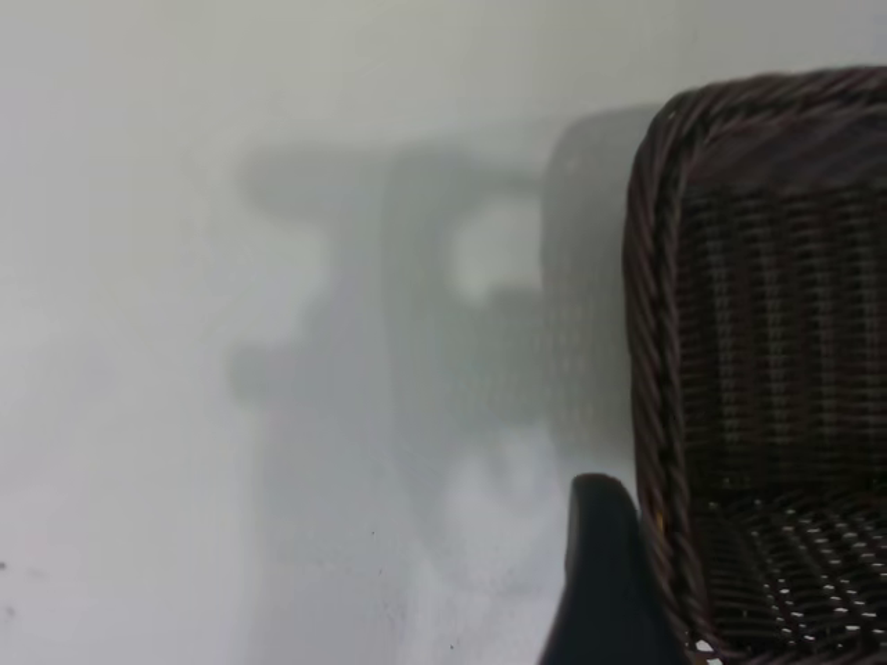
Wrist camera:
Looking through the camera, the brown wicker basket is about 36.0cm away.
